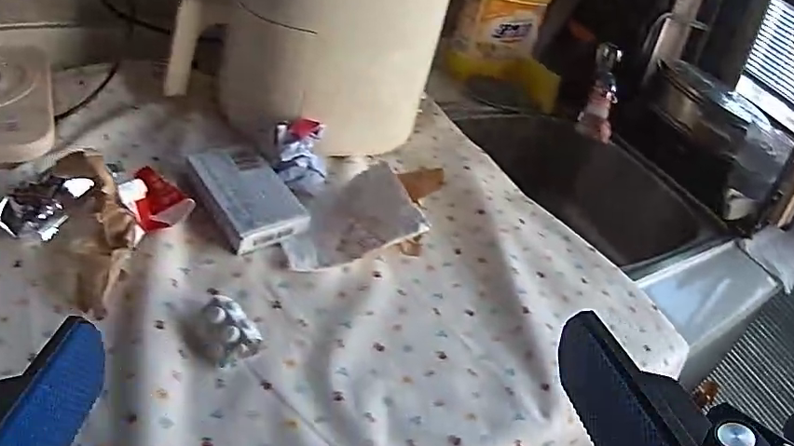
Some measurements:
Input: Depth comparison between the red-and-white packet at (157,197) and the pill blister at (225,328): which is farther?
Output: red-and-white packet
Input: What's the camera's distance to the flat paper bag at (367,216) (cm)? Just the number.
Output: 46.3
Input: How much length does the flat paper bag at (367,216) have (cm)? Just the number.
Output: 11.0
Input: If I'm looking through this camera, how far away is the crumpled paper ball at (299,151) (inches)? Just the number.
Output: 19.5
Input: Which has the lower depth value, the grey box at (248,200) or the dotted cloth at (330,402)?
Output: dotted cloth
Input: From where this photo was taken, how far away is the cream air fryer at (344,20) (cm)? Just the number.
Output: 49.5
